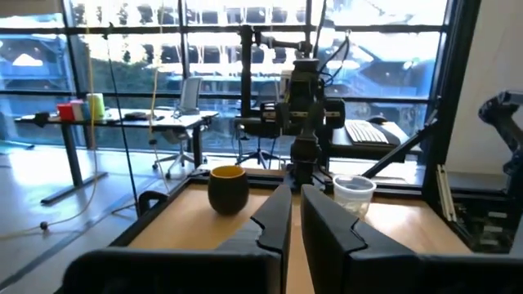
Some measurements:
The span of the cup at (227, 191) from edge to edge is 10 centimeters.
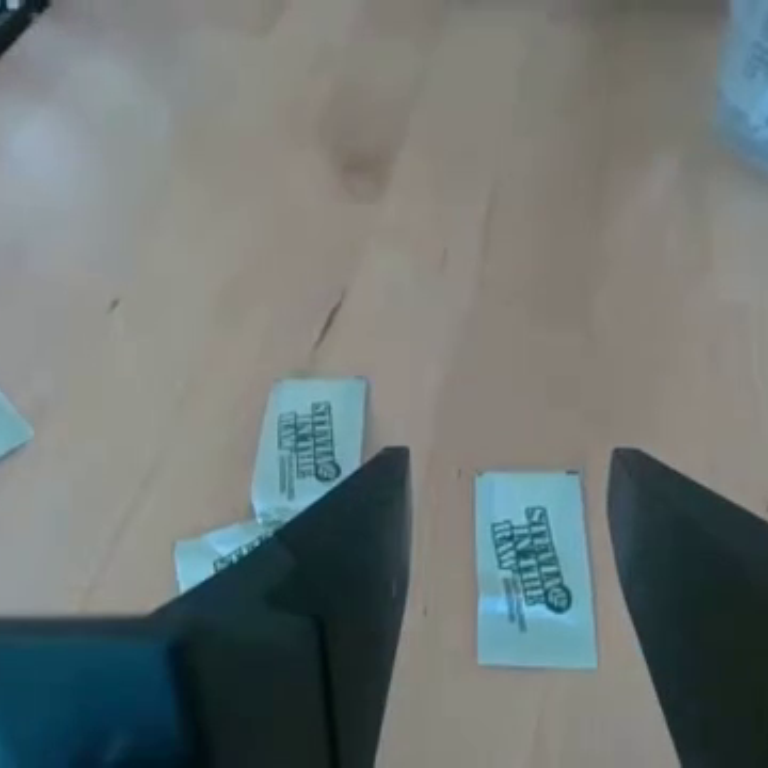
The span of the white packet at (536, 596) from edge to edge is 3 centimeters.
